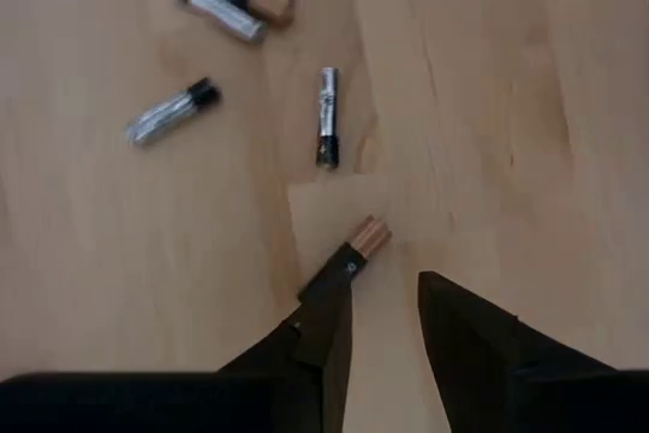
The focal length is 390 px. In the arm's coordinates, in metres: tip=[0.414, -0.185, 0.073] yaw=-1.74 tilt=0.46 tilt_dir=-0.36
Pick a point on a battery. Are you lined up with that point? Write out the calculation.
Battery: pixel (345, 260)
Spot straight below the gripper: (358, 277)
Offset right in the image ≈ -0.006 m
Offset up in the image ≈ 0.007 m
Image right, in the arm's axes = (cos(yaw), sin(yaw)) = (cos(-1.74), sin(-1.74)) = (-0.168, -0.986)
Image up, in the arm's axes = (-sin(yaw), cos(yaw)) = (0.986, -0.168)
Move = offset right · image right + offset up · image up = -0.006 · (-0.168, -0.986) + 0.007 · (0.986, -0.168) = (0.008, 0.005) m
Target = tip + move = (0.414, -0.185) + (0.008, 0.005) = (0.422, -0.180) m
Distance to move = √(0.008² + 0.005²) = 0.009 m
Lined up (within 0.02 m)? 0.009 < 0.02, so yes
